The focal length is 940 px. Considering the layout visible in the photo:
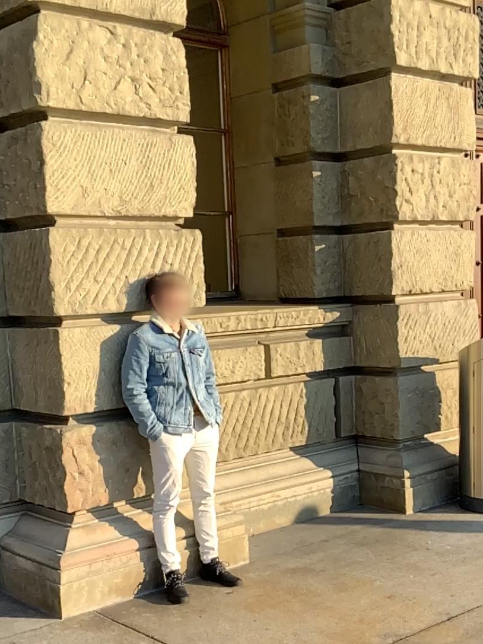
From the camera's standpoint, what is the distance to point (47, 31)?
190 inches

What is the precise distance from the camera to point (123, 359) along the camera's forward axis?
4952mm

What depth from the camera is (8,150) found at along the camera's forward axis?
4.96 m

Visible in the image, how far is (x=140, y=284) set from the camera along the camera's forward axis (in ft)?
16.2

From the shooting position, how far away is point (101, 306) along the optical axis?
4.94 metres

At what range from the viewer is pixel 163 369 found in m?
4.91

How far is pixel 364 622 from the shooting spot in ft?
14.5

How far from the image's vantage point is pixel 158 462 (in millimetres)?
4913

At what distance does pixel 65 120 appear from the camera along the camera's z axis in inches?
191
